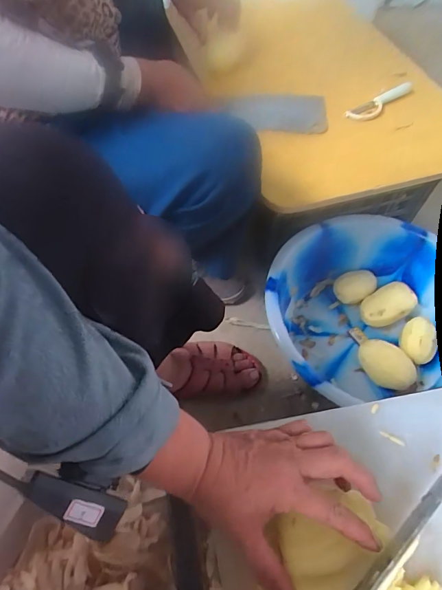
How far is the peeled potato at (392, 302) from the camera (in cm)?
72.9
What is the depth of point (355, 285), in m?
0.734
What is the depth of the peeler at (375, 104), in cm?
64.3
